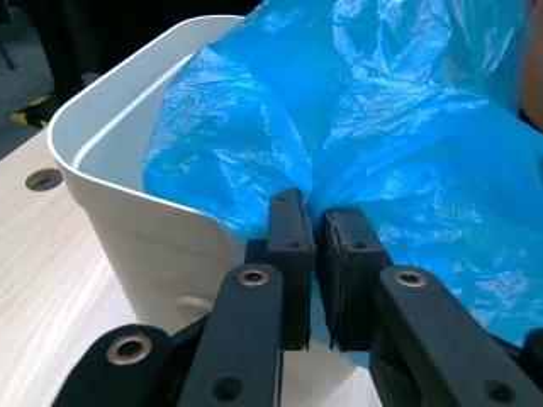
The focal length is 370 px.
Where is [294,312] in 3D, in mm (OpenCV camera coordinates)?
(5, 24, 81)

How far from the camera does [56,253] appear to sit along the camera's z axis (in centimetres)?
45.0

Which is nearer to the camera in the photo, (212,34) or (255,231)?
(255,231)

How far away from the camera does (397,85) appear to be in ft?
0.364

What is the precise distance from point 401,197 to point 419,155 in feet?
0.046

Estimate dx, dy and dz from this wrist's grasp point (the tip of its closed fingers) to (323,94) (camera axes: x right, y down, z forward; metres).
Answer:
(0.005, -0.043, 0.006)

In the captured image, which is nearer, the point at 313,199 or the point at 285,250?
the point at 285,250

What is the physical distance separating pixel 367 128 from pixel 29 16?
2.975 meters

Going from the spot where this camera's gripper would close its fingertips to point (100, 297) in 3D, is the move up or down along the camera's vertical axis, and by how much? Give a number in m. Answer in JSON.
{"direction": "down", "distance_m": 0.098}

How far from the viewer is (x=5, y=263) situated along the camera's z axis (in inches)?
17.12

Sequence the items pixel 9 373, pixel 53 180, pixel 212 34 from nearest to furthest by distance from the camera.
pixel 212 34 < pixel 9 373 < pixel 53 180

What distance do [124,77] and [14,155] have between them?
502 mm

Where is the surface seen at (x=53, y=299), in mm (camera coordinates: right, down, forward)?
(-241, 106, 409)

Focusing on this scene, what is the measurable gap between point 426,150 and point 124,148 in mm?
147

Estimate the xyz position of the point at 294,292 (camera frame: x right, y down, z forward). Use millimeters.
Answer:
(5, 19, 80)

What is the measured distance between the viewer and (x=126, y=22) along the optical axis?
150.8 centimetres

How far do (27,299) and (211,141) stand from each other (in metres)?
0.398

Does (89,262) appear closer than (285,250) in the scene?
No

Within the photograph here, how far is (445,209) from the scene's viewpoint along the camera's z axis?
0.109 metres

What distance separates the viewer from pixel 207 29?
23.6cm

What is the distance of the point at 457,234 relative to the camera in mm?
109

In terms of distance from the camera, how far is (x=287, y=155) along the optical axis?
11.2 cm

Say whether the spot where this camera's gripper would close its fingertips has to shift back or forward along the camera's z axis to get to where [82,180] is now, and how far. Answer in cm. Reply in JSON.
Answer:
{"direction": "forward", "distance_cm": 1.9}

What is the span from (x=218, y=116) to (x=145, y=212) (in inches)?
1.53

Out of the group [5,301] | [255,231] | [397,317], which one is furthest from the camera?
[5,301]

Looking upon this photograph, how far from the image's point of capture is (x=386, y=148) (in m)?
0.102

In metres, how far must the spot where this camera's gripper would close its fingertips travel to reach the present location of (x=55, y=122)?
0.107
